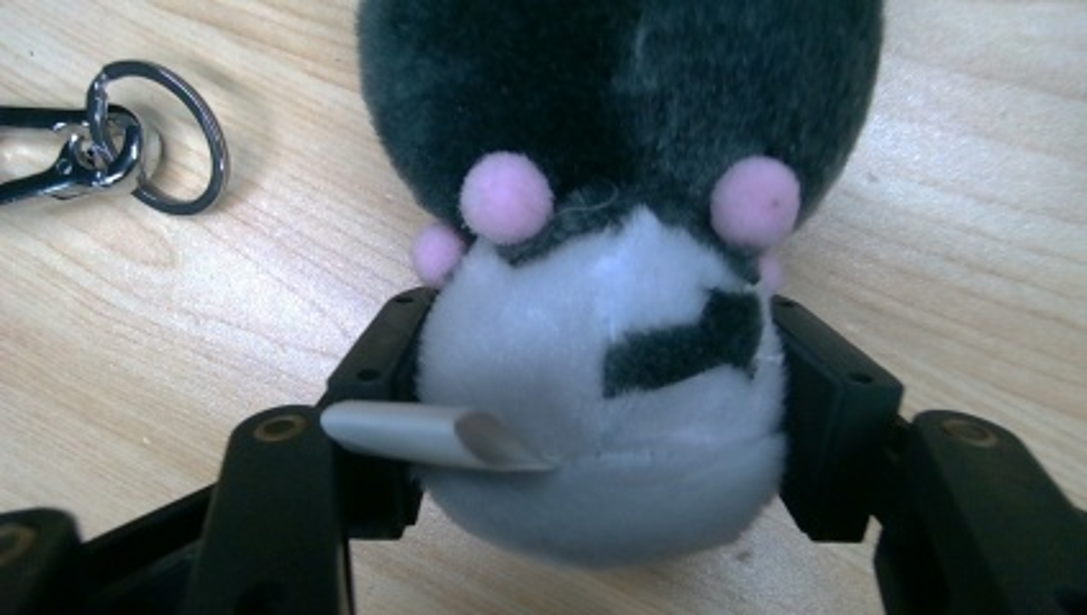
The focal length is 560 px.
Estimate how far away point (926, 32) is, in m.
0.10
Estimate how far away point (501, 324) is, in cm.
6.9
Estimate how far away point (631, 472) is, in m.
0.07
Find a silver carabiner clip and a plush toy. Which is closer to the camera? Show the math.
Silver carabiner clip: at (111, 149), depth ~ 11.0 cm
Plush toy: at (616, 134), depth ~ 6.3 cm
Comparison: 6.3 < 11.0
Answer: plush toy
